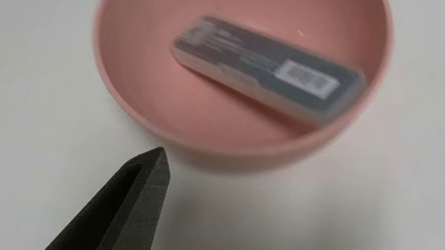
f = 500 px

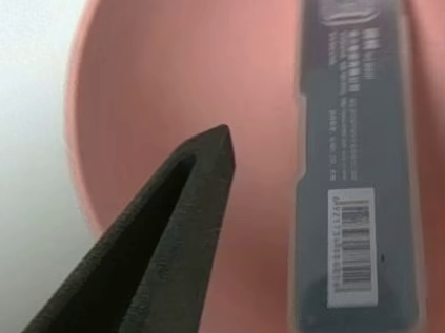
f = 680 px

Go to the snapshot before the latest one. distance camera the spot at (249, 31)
~11.5in
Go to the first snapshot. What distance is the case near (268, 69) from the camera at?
~10.3in
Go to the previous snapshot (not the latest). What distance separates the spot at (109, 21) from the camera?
~10.9in
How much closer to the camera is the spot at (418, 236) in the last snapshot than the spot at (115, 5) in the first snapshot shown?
4.1in
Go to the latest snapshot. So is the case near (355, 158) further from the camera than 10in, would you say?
no
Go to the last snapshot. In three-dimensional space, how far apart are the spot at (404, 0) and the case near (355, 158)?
~3.0in
